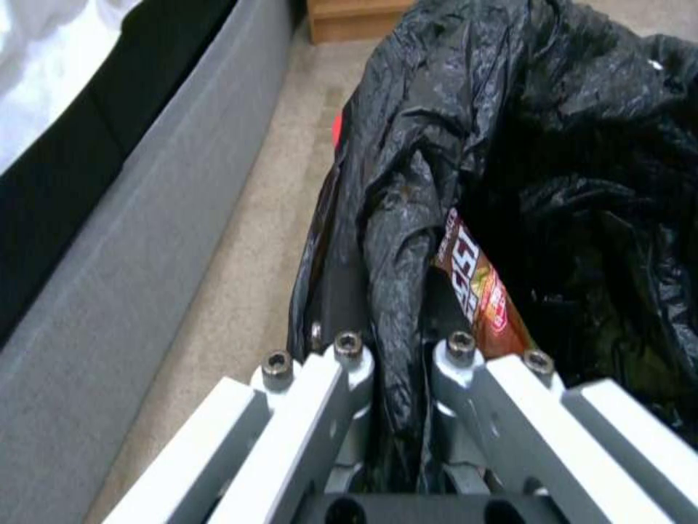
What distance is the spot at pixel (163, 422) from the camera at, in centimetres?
Roughly 47.8 centimetres.

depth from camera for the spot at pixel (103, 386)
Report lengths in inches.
Roughly 16.7 inches.

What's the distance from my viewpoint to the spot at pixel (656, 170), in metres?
Roughly 0.164 metres.

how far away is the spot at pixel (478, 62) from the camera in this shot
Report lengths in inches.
Roughly 5.3 inches.

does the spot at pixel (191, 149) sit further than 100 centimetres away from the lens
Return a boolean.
False

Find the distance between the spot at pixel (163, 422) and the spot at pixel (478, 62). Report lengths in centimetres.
Roughly 50.6 centimetres.

